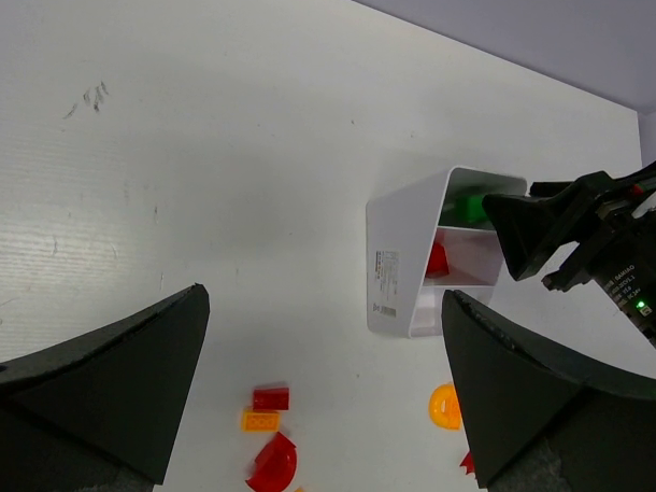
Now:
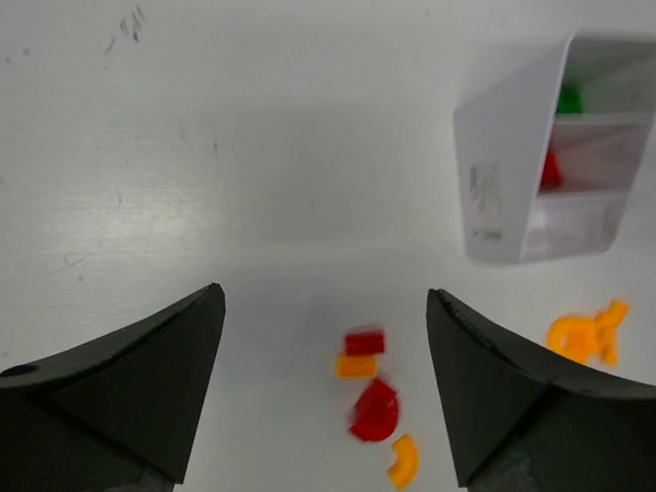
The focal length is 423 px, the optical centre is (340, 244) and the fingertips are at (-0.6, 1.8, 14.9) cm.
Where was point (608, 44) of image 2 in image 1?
[480, 177]
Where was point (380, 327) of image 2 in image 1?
[285, 385]
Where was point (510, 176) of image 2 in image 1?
[405, 264]
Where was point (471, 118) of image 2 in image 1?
[380, 211]
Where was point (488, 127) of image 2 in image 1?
[392, 222]
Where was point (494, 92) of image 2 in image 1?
[398, 195]
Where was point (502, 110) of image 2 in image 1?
[404, 211]
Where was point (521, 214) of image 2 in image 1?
[411, 296]
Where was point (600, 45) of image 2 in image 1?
[476, 174]
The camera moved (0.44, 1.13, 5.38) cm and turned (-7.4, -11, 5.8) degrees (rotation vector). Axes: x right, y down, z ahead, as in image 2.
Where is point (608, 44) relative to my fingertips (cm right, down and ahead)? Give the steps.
Match in image 1: (480, 177)
Lens distortion: small
Corrected for the turn = (480, 177) rotated by (7.4, 11, -5.8) degrees = (572, 91)
Disparity in y = 91 - 44 = 47 px
Pixels from centre = 91 - 244 = -153 px
Depth = (focal length * move down - pixels from centre * move ahead) / disparity = (423 * 1.13 - (-153) * 5.38) / 47 = (477.99 - (-823.14)) / 47 = 1301.13 / 47 = 27.7 cm
Right of the camera ≈ 17.8 cm
Down from the camera ≈ -13.3 cm
From the fingertips = (right, down, depth) - fingertips = (17.8, -13.3, 27.7) - (-0.6, 1.8, 14.9) = (18.4, -15.1, 12.8) cm
Between the fingers? no
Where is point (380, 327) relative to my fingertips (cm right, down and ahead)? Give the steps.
Match in image 1: (285, 385)
Lens distortion: small
Corrected for the turn = (285, 385) rotated by (7.4, 11, -5.8) degrees = (378, 327)
Disparity in x = 378 - 380 = -2 px, too small to triangulate
Depth by eye ≈ 35.4 cm
Right of the camera = (x - centre x) * depth / focal length = (380 - 340) * 35.4 / 423 = 3.3 cm
Down from the camera = (y - centre y) * depth / focal length = (327 - 244) * 35.4 / 423 = 6.9 cm
From the fingertips = (right, down, depth) - fingertips = (3.3, 6.9, 35.4) - (-0.6, 1.8, 14.9) = (3.9, 5.1, 20.5) cm
Between the fingers? no
